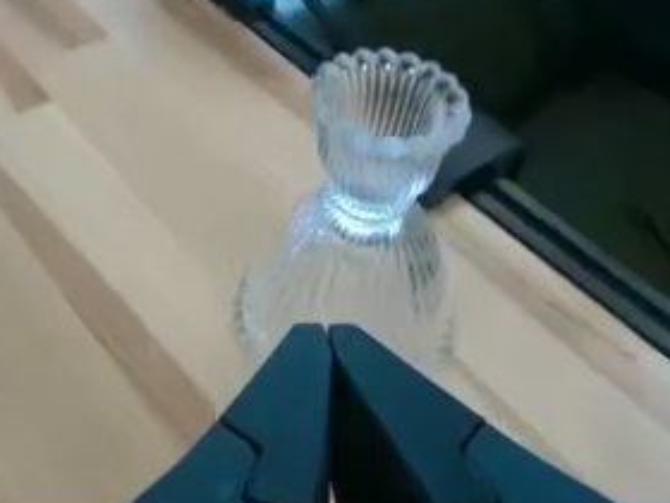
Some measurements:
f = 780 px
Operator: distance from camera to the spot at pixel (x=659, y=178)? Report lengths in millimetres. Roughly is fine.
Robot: 593
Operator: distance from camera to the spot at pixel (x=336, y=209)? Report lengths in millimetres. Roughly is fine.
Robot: 199
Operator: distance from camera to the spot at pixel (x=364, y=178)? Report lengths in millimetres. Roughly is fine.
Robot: 185
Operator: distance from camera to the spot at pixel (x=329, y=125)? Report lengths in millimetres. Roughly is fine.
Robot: 181
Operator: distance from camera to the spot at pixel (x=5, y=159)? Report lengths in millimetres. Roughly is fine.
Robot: 286
